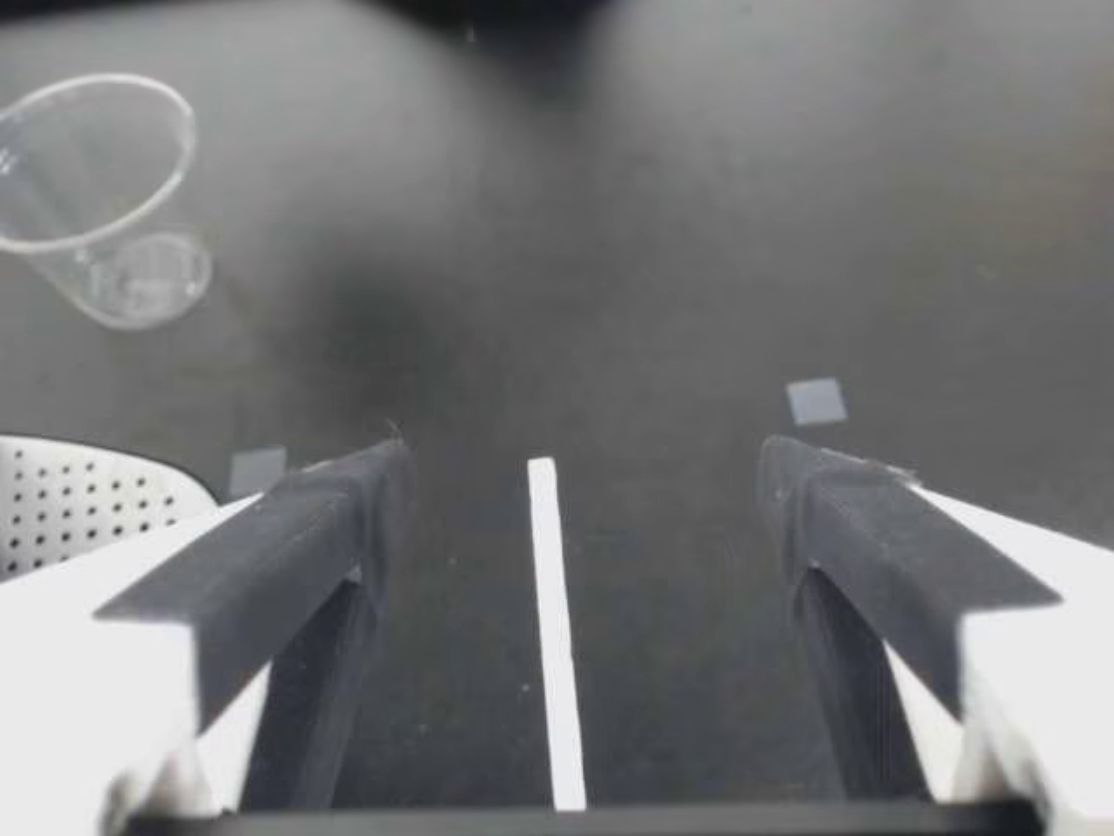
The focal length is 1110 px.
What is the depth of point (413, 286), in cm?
45.6
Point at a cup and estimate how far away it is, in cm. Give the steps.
Location: (98, 148)
Edges: (86, 77), (114, 326)
Size in pixels = sqrt((114 - 86)^2 + (326 - 77)^2) = 251 px
True size ≈ 9.8 cm
Distance = focal length * true size / size in pixels = 1110 * 9.8 / 251 = 43.3 cm
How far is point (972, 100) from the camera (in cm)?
49.5
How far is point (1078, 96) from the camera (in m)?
0.491
